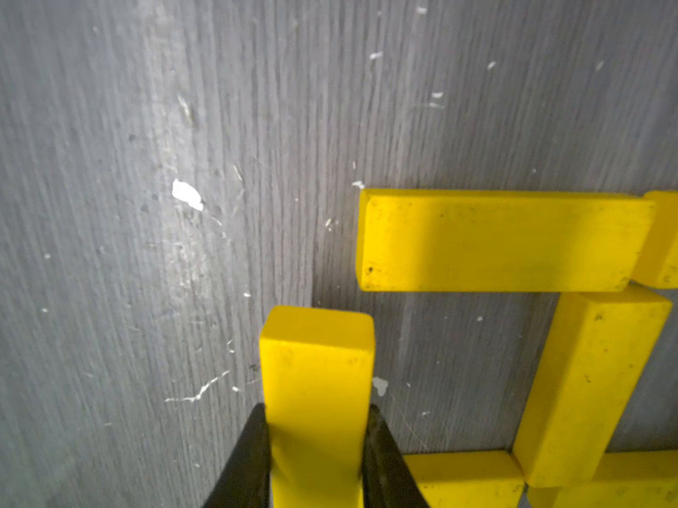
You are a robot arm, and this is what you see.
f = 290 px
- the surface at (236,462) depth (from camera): 7 cm
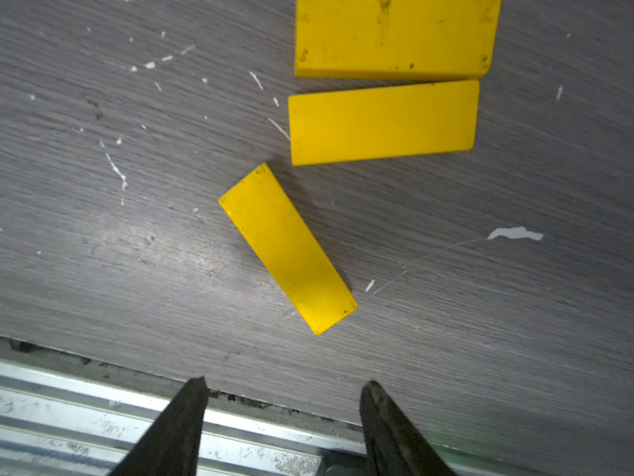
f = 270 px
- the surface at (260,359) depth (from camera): 17 cm
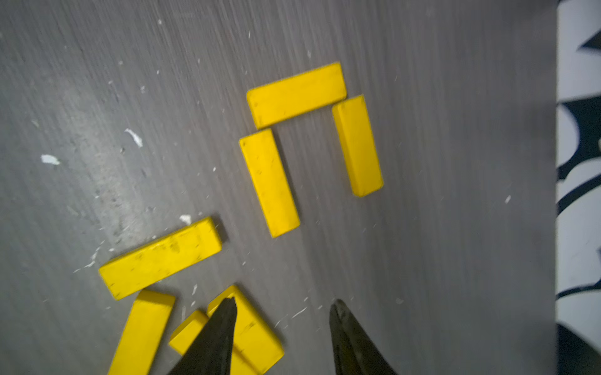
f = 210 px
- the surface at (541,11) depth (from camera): 27 cm
